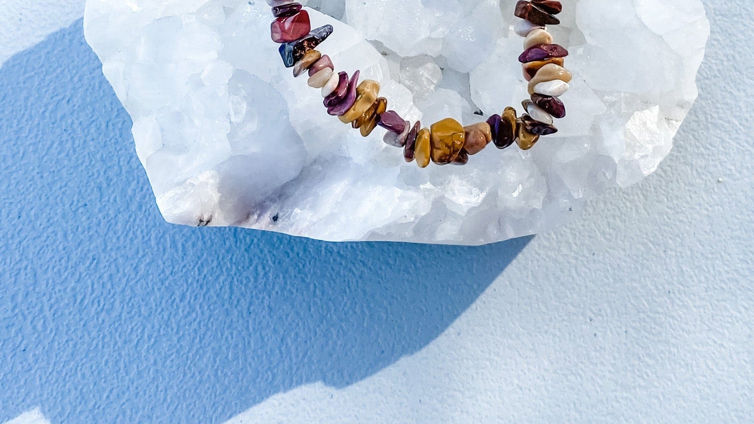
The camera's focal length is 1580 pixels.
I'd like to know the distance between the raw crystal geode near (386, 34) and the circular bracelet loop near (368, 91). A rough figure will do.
2cm

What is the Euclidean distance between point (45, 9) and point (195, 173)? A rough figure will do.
8cm

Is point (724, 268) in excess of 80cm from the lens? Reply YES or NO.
NO

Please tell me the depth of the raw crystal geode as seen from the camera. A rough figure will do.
35cm

